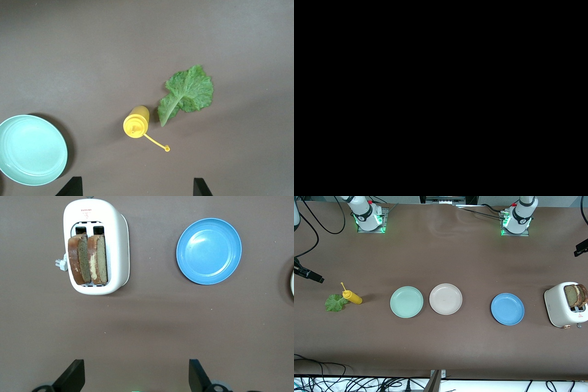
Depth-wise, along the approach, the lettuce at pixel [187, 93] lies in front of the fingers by 316 mm.
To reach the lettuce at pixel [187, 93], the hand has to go right.
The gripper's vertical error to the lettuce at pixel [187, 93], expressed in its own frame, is 72 mm up.
